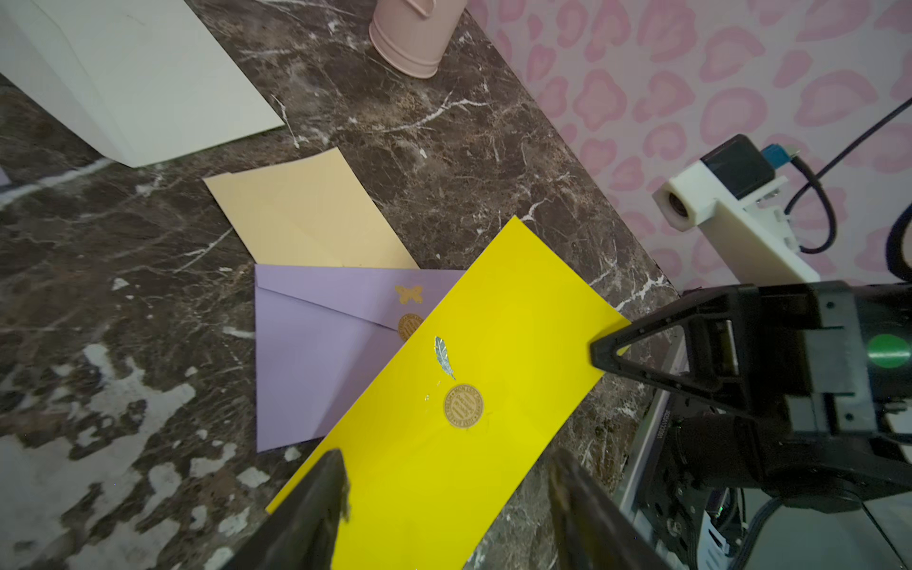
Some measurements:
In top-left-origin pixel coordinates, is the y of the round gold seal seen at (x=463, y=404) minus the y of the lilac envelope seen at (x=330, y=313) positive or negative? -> positive
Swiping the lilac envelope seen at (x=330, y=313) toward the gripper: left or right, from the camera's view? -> right
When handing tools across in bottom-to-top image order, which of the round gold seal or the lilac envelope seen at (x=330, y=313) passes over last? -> the lilac envelope
